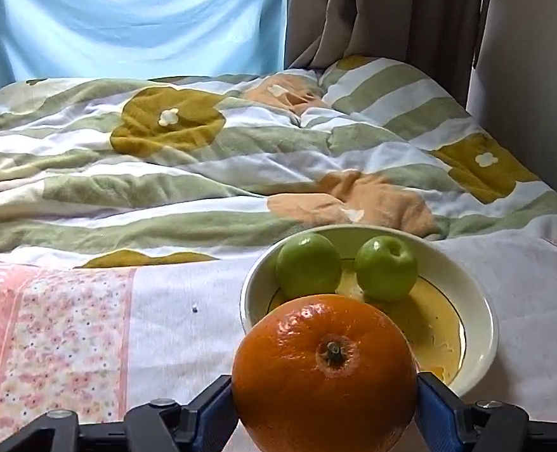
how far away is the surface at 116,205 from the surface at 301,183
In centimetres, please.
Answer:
34.4 cm
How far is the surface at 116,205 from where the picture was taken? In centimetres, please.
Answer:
82.8 cm
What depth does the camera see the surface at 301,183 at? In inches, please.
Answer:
34.9 in
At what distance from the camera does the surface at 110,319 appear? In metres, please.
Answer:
0.377 m
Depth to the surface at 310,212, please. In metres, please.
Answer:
0.791 m
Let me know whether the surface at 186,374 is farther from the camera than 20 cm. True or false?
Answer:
true
